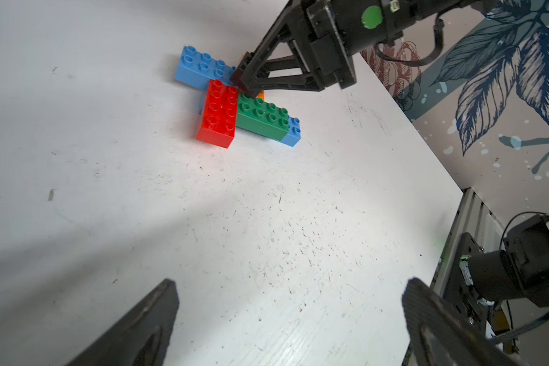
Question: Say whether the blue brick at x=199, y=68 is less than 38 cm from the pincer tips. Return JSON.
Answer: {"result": true}

